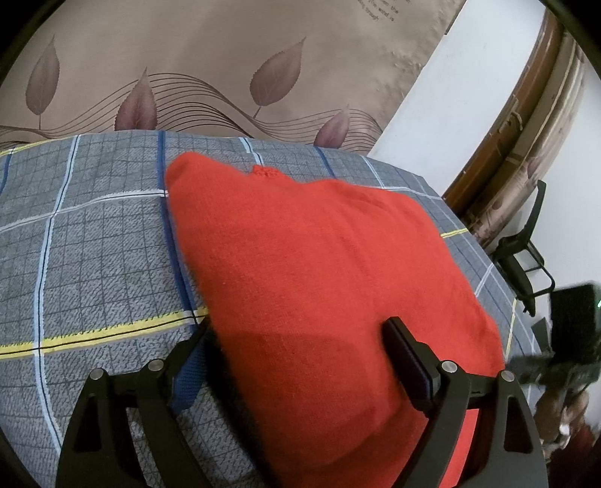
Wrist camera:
From this vantage point, how far off is the beige leaf-print curtain located at (x=225, y=68)? -> 17 cm
Please compute the straight-line distance between point (x=458, y=228) and the beige leaf-print curtain located at (x=225, y=68). -> 50 cm
Camera-wise, point (x=458, y=228) or point (x=356, y=362), which is closer? -> point (x=356, y=362)
Which lies at the greater depth: point (x=150, y=247) or point (x=143, y=156)? -> point (x=143, y=156)
In terms of distance from the camera, does point (x=219, y=437) exceed point (x=159, y=256)? -> nope
Can you tell how far point (x=144, y=167) is from the camera? -> 16 cm
